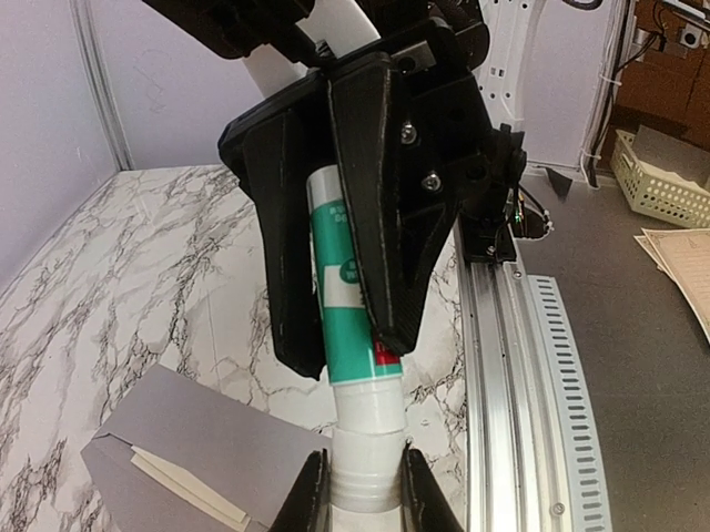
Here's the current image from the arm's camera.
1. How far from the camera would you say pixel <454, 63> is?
About 11.5 cm
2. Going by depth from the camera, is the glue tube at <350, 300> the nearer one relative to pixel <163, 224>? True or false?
True
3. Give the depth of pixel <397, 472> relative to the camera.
About 8.3 cm
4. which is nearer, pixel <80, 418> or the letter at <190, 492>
The letter at <190, 492>
